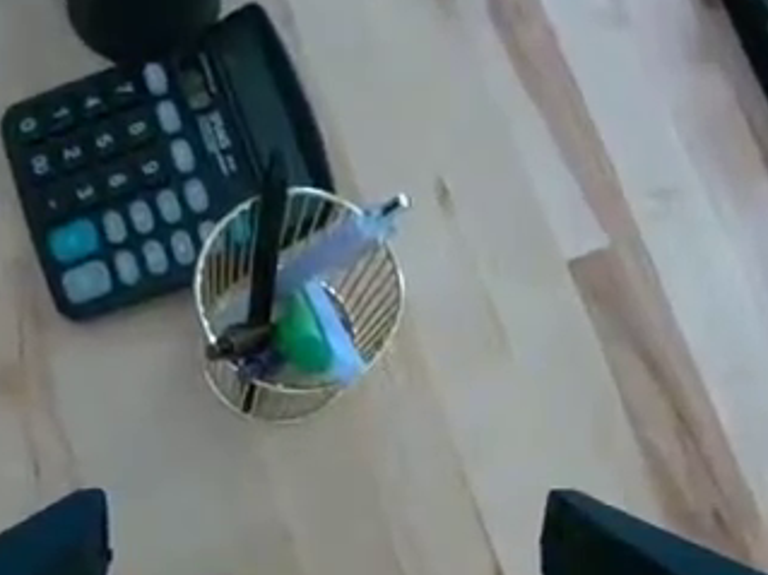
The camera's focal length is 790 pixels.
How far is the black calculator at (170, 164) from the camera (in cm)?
38.2
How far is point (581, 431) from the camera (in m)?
0.399
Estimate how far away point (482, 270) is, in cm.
41.1
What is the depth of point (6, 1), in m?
0.416
